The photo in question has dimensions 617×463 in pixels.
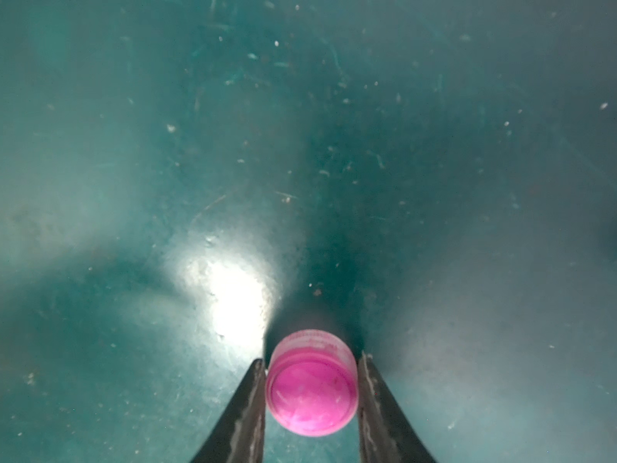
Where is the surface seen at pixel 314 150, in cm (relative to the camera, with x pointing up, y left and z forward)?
(2.4, -0.2, 8.1)

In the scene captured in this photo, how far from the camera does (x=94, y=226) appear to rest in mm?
91

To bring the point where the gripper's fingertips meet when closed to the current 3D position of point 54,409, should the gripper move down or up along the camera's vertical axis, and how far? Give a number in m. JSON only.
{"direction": "down", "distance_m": 0.024}

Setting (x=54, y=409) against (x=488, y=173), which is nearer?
(x=488, y=173)

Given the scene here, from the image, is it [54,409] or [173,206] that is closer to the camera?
[173,206]

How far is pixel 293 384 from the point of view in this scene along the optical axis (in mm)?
84

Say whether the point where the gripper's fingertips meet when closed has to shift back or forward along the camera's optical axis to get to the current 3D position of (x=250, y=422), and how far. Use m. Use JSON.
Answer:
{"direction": "back", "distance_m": 0.020}

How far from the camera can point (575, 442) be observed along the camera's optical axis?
0.332 ft

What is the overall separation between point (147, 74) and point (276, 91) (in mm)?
40

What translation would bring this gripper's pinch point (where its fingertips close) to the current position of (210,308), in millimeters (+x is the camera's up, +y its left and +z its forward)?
(22, 36, 0)

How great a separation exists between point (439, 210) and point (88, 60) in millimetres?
117

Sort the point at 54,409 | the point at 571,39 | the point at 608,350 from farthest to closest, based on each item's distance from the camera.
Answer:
the point at 54,409 → the point at 608,350 → the point at 571,39

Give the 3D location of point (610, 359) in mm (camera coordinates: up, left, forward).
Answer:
(-41, -105, 92)

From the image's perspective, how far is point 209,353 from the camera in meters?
0.102

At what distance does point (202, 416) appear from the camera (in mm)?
110

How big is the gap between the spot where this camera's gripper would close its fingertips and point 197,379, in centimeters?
4.6

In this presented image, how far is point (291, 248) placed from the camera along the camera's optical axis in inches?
3.50

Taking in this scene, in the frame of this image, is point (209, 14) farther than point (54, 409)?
No

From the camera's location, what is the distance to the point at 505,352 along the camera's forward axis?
0.094 metres

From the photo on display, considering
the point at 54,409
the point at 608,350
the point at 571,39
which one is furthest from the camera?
the point at 54,409

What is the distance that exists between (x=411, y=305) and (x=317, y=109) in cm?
6.8

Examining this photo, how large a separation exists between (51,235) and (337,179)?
0.343 feet

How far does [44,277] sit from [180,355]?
5.8cm

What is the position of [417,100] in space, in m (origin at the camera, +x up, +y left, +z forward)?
(0.036, -0.032, 0.075)

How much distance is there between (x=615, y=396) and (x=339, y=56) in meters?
0.145

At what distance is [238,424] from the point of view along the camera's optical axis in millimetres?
70

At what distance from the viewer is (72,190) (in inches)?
3.49
